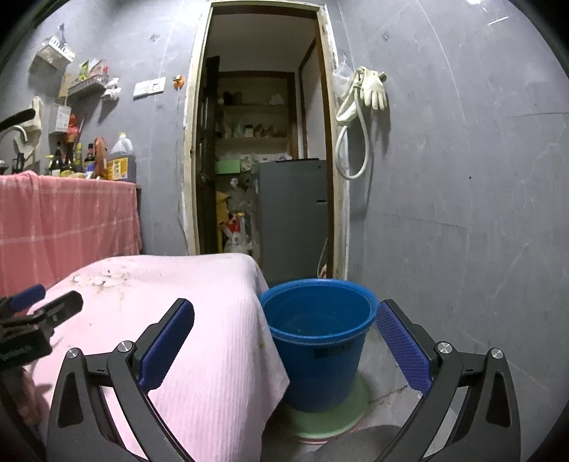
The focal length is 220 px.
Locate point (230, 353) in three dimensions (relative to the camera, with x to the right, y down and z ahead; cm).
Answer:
(-5.6, 12.6, 20.8)

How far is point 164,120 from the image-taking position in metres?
0.792

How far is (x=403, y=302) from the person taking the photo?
29.35 inches

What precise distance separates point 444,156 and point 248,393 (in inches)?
29.14

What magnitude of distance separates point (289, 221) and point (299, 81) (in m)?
1.631

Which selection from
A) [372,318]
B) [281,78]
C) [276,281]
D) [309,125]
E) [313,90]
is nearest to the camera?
[372,318]

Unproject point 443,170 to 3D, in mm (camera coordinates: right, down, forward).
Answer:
(495, -206, 517)

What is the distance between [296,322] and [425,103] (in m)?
0.821

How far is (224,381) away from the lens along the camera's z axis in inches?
6.81

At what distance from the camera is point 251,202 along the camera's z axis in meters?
1.682

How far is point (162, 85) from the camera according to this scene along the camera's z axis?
742mm

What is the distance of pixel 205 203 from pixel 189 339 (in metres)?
1.618

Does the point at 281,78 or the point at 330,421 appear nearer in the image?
the point at 330,421

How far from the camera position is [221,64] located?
1.717 m

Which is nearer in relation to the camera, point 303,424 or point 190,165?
point 303,424

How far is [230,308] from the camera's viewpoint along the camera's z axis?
273 mm

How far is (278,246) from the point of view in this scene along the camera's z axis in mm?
1371
